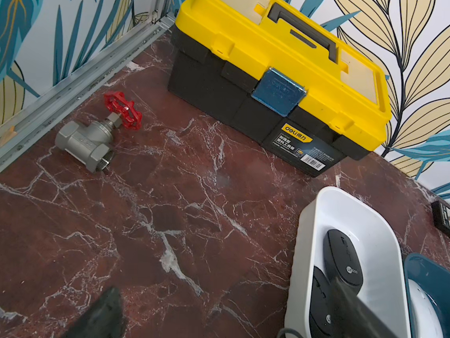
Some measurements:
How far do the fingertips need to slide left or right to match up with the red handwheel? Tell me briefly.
That's 15.1 cm to the left.

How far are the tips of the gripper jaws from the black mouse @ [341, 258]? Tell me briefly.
Approximately 39.4 cm.

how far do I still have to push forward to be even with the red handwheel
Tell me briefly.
30.2 cm along the approach axis.

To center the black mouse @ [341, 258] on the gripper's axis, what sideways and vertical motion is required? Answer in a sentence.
It's 18.5 cm to the right and 25.4 cm down in the gripper's frame.

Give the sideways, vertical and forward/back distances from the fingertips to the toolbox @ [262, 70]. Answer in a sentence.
That's 5.3 cm to the right, 0.5 cm up and 32.2 cm forward.

